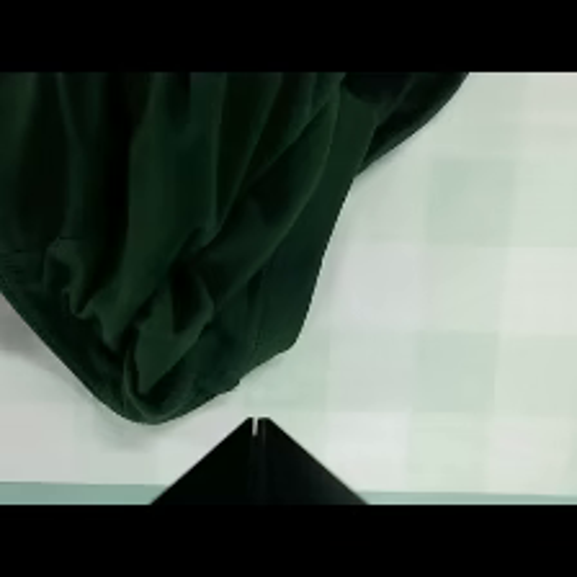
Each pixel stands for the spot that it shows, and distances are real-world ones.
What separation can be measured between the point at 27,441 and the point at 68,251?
0.329 feet

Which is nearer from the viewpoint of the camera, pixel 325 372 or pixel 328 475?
pixel 328 475

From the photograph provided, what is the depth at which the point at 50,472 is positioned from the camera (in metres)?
0.29

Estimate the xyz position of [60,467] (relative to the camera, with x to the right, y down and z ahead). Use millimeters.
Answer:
(-94, 72, 291)

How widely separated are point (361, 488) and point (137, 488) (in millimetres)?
112

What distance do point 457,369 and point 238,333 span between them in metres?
0.11

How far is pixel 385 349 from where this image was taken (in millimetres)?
288

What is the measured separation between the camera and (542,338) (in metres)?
0.29

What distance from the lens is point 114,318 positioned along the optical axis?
0.26 meters

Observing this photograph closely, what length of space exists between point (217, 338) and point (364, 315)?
73 millimetres

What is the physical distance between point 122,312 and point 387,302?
0.413ft

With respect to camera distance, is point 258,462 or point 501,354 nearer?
point 258,462

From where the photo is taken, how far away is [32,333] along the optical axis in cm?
28.2

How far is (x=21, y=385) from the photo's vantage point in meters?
0.28

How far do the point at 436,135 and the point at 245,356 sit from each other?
136 mm

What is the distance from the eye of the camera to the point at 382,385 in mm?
290

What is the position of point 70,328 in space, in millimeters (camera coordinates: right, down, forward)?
(-82, 4, 270)

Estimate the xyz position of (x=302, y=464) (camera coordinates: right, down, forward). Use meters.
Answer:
(0.013, 0.037, 0.153)

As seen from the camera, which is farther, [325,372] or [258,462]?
[325,372]

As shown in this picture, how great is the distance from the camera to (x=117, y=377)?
0.27m

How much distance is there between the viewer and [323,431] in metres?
0.29
